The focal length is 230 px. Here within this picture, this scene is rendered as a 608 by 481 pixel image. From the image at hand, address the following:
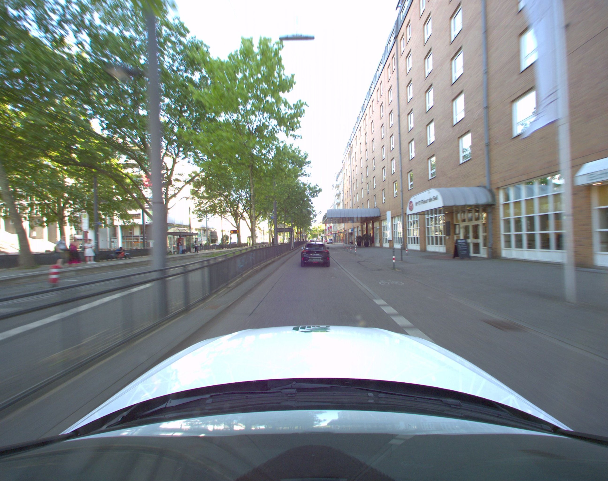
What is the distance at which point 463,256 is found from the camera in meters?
12.8

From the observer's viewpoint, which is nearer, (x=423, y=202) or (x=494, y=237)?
(x=494, y=237)

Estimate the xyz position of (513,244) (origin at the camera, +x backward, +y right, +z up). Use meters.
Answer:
(-11.45, 10.31, -0.27)

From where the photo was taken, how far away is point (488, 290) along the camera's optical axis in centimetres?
612

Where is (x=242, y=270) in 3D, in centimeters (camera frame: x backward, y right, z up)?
(-808, -234, -110)

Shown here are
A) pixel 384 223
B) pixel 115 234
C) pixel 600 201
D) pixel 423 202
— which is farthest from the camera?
pixel 115 234

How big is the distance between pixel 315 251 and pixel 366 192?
2931 centimetres

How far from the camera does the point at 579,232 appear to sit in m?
8.44

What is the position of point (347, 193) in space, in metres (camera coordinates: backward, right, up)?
(-57.77, 9.97, 11.47)

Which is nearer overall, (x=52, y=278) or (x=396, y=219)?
(x=52, y=278)

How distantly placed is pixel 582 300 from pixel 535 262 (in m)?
6.85

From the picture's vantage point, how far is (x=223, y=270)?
6410 mm

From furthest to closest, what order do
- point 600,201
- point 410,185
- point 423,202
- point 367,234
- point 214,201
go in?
point 214,201, point 367,234, point 410,185, point 423,202, point 600,201

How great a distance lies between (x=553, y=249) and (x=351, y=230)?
41605 mm

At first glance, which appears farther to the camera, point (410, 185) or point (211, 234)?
point (211, 234)

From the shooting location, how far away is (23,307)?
1.93m

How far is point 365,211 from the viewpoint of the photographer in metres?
31.8

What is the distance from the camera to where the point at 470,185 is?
14.1 metres

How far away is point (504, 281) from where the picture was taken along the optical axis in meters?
6.85

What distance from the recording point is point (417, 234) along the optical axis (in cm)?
2156

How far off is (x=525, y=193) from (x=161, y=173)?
16499mm

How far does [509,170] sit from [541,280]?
7185 mm

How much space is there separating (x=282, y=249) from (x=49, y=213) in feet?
123
